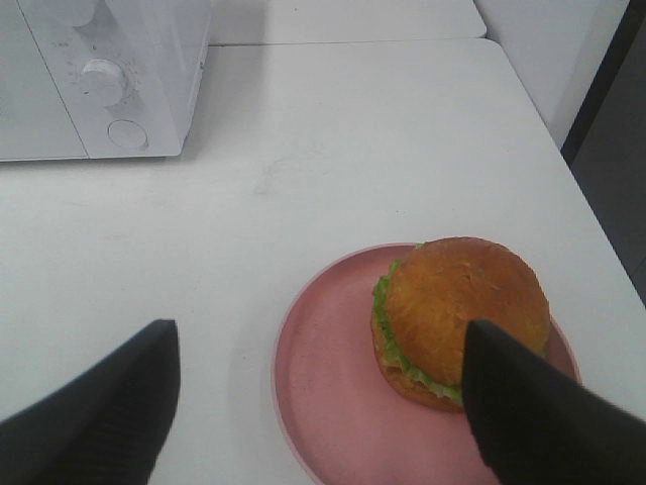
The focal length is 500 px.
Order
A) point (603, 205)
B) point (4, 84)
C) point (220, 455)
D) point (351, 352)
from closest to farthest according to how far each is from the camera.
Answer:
point (220, 455) < point (351, 352) < point (4, 84) < point (603, 205)

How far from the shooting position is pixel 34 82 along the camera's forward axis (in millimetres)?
450

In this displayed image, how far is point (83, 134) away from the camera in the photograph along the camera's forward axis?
49.3 cm

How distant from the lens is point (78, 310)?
0.417 meters

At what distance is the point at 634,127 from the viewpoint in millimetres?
798

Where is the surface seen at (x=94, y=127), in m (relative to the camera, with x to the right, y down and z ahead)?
(-0.220, -0.092, 0.487)

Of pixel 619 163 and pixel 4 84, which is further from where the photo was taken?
pixel 619 163

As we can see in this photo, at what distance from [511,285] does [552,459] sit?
232 millimetres

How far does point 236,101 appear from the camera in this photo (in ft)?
1.995

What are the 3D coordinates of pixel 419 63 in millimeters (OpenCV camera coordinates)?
(125, -209, 661)

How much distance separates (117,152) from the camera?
511mm

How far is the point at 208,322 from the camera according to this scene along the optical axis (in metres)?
0.406

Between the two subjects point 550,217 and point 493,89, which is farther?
point 493,89

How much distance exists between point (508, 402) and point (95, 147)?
49.7cm

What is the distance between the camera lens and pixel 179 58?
51.3 cm

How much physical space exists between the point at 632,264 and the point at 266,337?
755 millimetres

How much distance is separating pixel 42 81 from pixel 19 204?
12.8 cm
